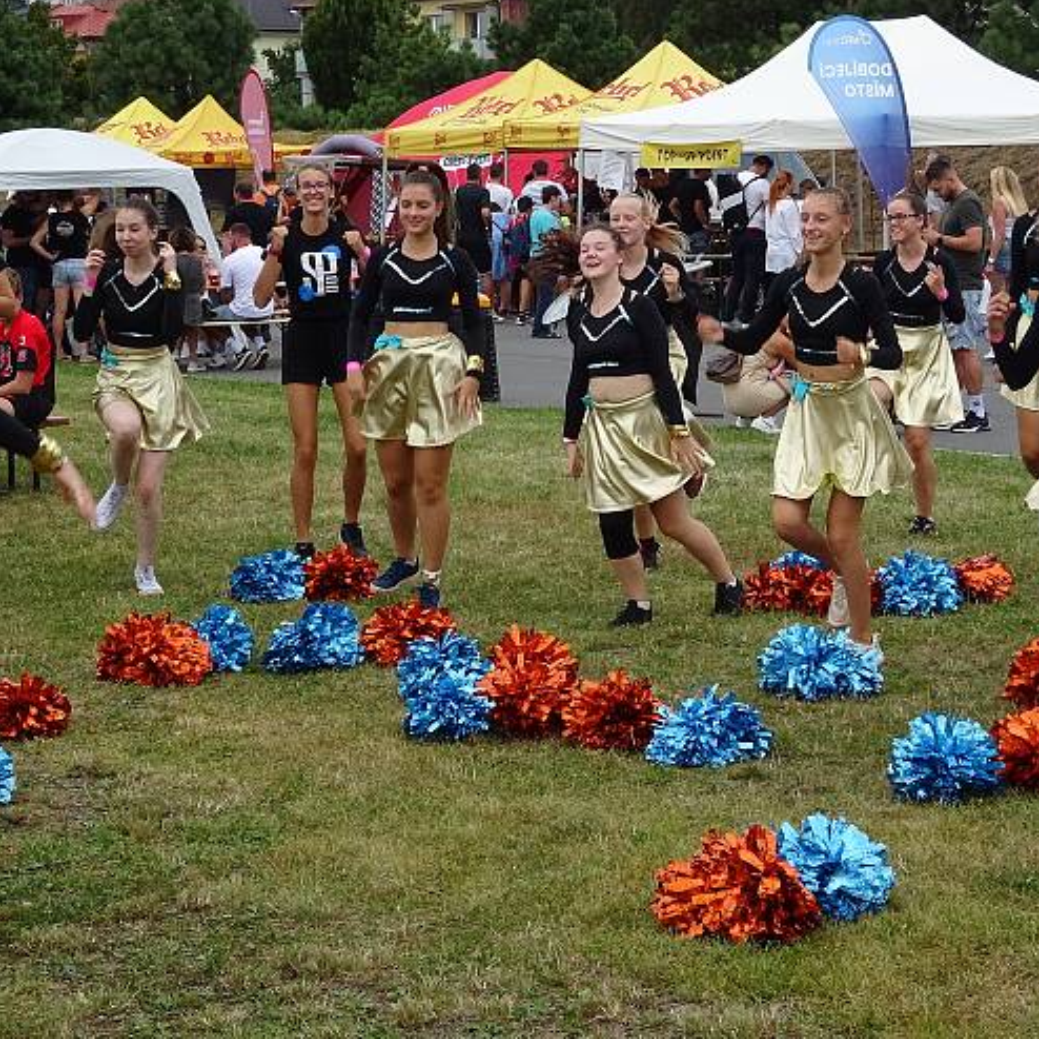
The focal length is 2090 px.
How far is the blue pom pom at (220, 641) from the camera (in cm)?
865.6
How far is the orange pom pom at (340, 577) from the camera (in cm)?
1015.6
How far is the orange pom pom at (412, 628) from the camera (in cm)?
868.8
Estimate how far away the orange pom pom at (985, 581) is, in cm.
971.1
